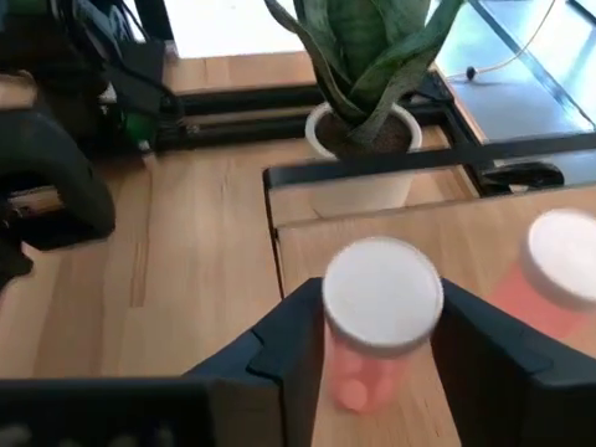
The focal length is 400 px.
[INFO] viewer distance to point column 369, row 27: 247 mm
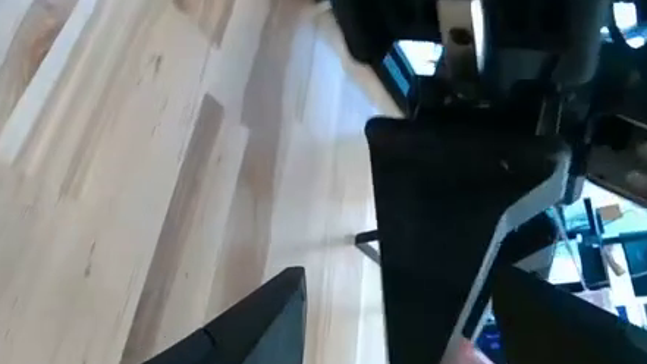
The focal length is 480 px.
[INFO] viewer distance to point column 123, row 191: 255 mm
